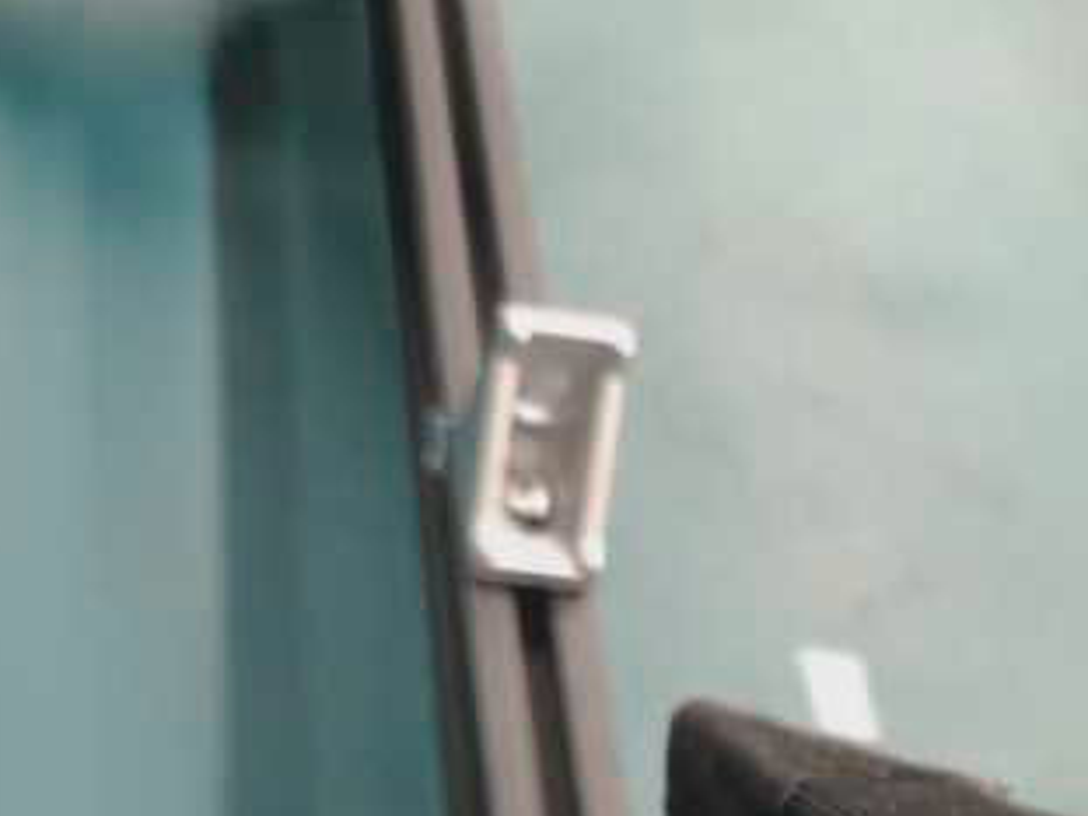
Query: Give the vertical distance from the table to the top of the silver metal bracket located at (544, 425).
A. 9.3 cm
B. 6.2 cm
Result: B
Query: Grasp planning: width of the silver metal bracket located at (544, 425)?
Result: 2.2 cm.
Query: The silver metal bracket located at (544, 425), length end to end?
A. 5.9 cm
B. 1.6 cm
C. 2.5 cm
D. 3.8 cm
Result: D
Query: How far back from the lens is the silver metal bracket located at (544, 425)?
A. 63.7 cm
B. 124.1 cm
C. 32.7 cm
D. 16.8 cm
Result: C
